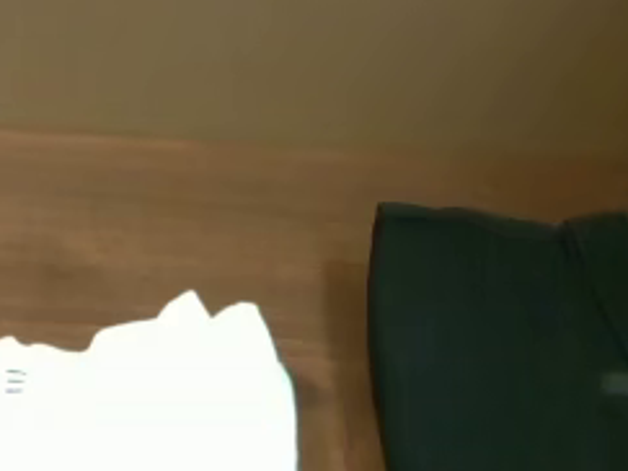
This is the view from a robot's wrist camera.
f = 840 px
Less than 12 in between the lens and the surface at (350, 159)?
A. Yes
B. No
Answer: B
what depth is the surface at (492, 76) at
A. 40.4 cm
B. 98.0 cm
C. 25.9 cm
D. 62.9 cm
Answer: D
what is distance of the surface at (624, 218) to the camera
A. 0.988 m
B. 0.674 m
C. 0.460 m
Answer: C
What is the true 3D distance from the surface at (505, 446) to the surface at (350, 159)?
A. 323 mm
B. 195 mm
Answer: A
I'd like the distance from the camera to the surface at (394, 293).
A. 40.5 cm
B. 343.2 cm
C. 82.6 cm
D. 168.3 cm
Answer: A
